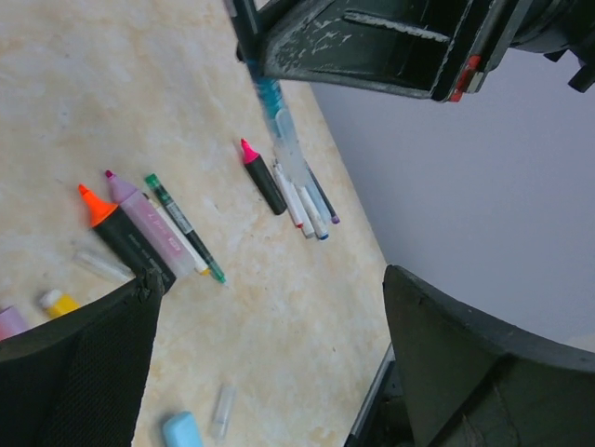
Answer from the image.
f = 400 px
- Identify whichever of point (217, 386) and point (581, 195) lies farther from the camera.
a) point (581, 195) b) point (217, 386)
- a) point (581, 195)
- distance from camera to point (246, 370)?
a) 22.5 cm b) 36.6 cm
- b) 36.6 cm
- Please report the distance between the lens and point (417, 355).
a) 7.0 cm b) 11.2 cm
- b) 11.2 cm
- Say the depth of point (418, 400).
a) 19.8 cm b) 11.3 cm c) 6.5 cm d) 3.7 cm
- b) 11.3 cm
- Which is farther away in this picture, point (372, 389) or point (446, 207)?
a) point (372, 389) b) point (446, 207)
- b) point (446, 207)
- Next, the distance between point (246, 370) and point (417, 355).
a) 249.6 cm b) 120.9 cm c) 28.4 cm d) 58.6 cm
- c) 28.4 cm
